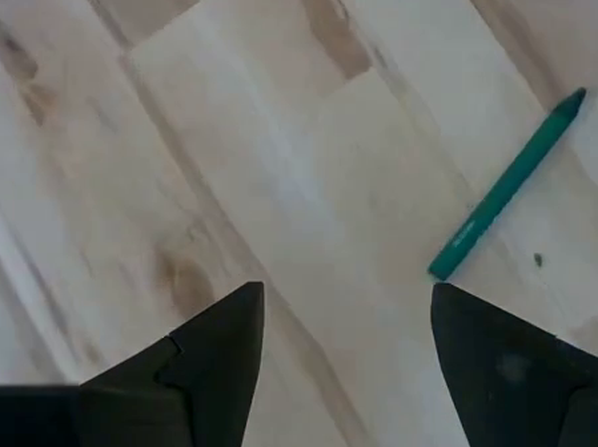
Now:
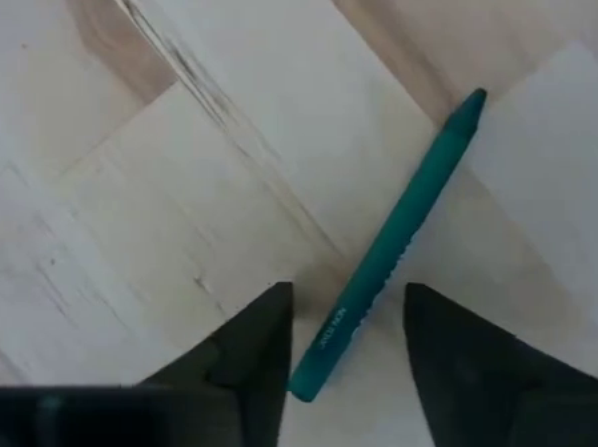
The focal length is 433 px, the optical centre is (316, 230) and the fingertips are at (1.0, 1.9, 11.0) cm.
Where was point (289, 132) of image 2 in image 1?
[444, 106]
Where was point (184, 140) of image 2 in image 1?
[373, 104]
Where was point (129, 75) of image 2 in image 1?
[340, 59]
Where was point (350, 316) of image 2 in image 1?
[476, 227]
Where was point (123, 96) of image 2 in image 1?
[335, 73]
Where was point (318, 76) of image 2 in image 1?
[467, 71]
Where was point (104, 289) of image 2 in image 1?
[308, 197]
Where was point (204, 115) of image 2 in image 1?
[388, 89]
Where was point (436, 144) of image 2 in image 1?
[544, 124]
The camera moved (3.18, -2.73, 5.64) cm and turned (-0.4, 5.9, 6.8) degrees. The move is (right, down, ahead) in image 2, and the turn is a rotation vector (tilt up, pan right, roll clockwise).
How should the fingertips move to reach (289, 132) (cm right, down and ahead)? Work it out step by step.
Same point in image 1: (444, 106)
Lens distortion: small
With the camera's turn undone = (444, 106) rotated by (0.4, -5.9, -6.8) degrees = (382, 94)
Parallax in x = 382 − 289 = 93 px
Pixels from centre = 382 − 316 = 66 px
Depth = (focal length × move right − pixels from centre × move ahead) ÷ parallax = (433 × 3.18 − 66 × 5.64) ÷ 93 = (1376.94 − 372.24) ÷ 93 = 1004.7 ÷ 93 = 10.8 cm
Right of the camera = (x − centre x) × depth ÷ focal length = (289 − 316) × 10.8 ÷ 433 = -0.7 cm
Down from the camera = (y − centre y) × depth ÷ focal length = (132 − 230) × 10.8 ÷ 433 = -2.4 cm
From the fingertips = (right, down, depth) − fingertips = (-0.7, -2.4, 10.8) − (1.0, 1.9, 11.0) = (-1.7, -4.3, -0.2) cm
Is that point where the fingertips would close? no
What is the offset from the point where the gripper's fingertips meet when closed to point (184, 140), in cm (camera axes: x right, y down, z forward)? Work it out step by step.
Same point in image 1: (373, 104)
Lens distortion: small
With the camera's turn undone = (373, 104) rotated by (0.4, -5.9, -6.8) degrees = (313, 98)
Parallax in x = 313 − 184 = 129 px
Pixels from centre = 313 − 316 = -3 px
Depth = (focal length × move right − pixels from centre × move ahead) ÷ parallax = (433 × 3.18 − (-3) × 5.64) ÷ 129 = (1376.94 − (-16.92)) ÷ 129 = 1393.86 ÷ 129 = 10.8 cm
Right of the camera = (x − centre x) × depth ÷ focal length = (184 − 316) × 10.8 ÷ 433 = -3.3 cm
Down from the camera = (y − centre y) × depth ÷ focal length = (140 − 230) × 10.8 ÷ 433 = -2.2 cm
From the fingertips = (right, down, depth) − fingertips = (-3.3, -2.2, 10.8) − (1.0, 1.9, 11.0) = (-4.3, -4.1, -0.2) cm
Is that point where the fingertips would close? no
